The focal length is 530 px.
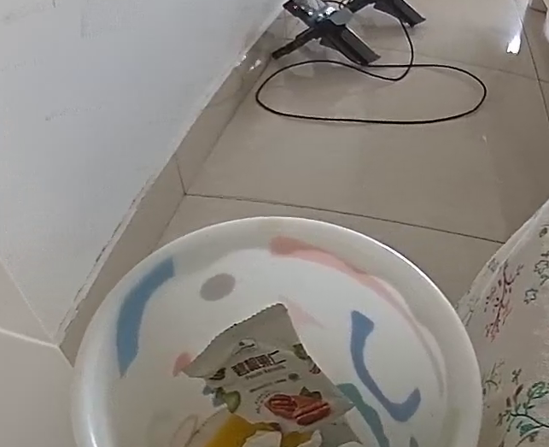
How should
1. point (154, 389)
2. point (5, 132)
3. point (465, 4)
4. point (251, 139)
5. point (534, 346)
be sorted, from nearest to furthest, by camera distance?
1. point (534, 346)
2. point (154, 389)
3. point (5, 132)
4. point (251, 139)
5. point (465, 4)

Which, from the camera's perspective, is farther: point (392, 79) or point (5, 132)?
point (392, 79)

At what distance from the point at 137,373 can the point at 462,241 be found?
1.837ft

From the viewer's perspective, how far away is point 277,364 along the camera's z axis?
1.088 ft

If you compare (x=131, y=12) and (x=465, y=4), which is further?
(x=465, y=4)

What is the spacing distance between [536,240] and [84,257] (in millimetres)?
464

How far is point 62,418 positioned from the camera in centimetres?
35.8

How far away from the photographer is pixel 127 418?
251mm

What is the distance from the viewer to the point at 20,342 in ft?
1.020

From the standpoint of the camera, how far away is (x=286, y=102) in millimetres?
993

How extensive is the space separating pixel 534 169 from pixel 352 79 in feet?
1.356

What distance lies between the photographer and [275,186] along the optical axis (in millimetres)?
805

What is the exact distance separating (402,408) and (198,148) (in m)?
0.608

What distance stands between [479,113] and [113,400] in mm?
929

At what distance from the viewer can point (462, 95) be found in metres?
1.024

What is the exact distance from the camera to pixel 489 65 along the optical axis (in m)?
1.141

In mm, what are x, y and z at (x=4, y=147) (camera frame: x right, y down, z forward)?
(-234, -80, 416)

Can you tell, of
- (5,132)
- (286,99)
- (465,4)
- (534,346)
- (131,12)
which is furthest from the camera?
(465,4)

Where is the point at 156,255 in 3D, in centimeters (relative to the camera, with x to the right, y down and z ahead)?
(-6.1, 1.4, 26.8)

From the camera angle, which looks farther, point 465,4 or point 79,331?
point 465,4

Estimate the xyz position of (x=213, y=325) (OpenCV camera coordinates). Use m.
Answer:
(-0.038, 0.060, 0.313)

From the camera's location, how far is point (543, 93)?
3.468ft

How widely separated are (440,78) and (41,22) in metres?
0.862
